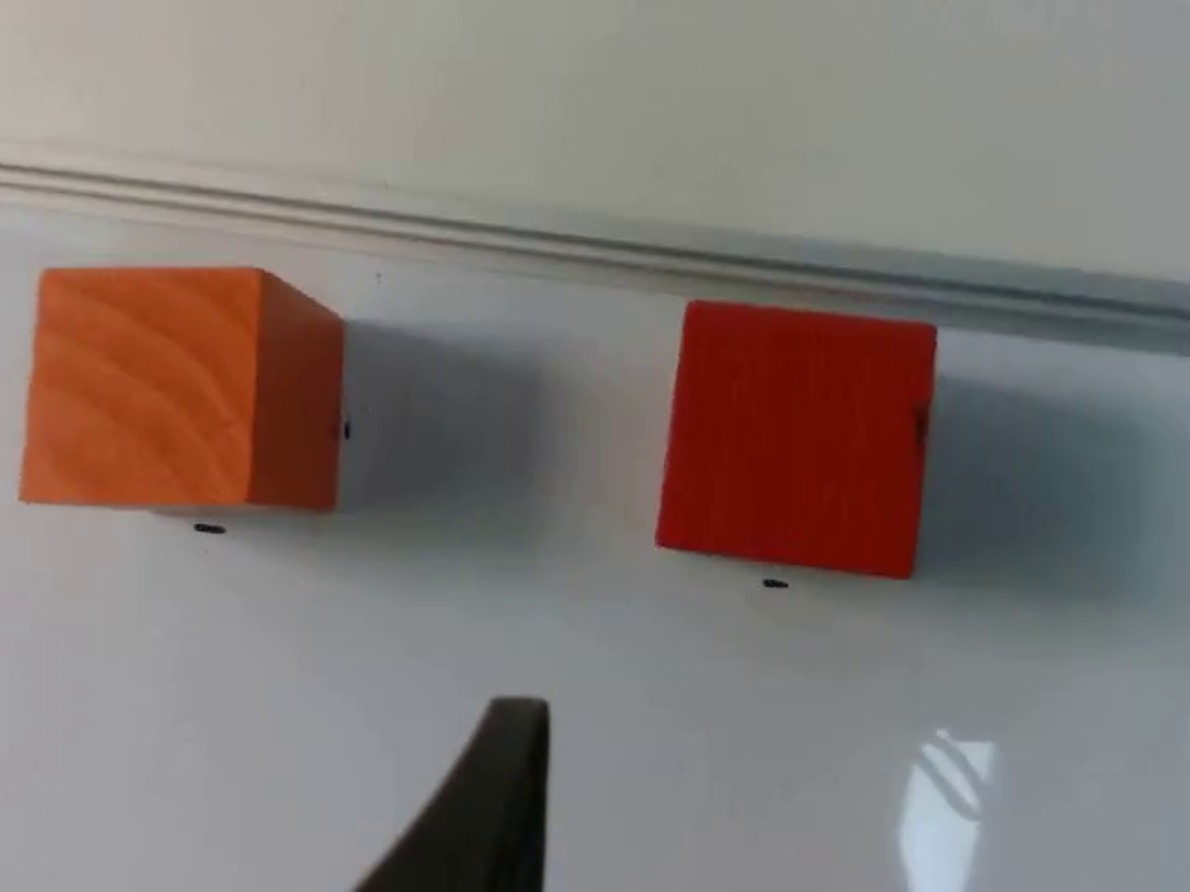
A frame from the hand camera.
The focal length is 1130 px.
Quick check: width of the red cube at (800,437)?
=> Probably around 0.045 m.
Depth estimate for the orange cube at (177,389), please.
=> Approximately 0.219 m.
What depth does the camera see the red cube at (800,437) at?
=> 0.203 m.
